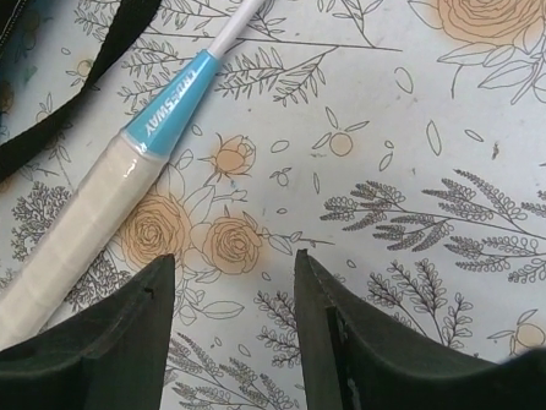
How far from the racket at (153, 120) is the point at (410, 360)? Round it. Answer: 15 centimeters
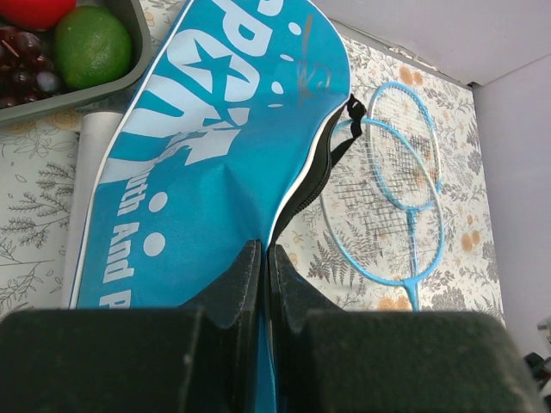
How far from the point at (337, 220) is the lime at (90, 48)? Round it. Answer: 37 centimeters
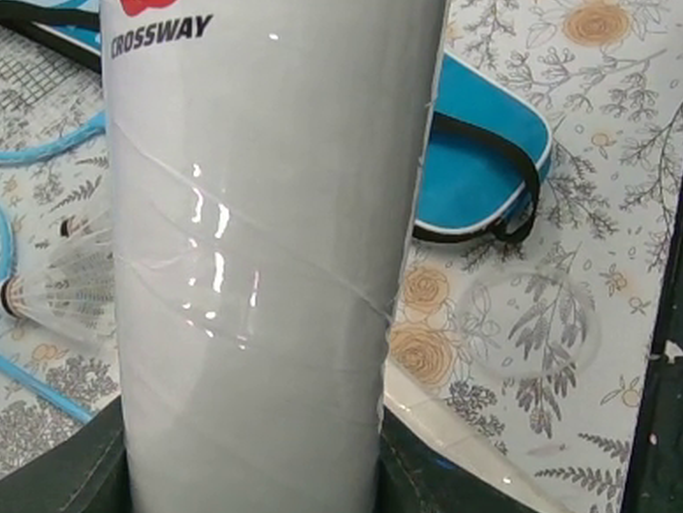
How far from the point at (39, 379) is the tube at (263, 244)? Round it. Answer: 35 centimeters
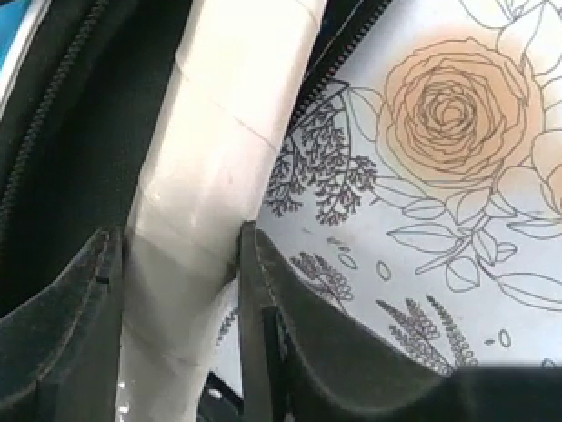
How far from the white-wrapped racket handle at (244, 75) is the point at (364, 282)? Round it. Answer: 9 centimeters
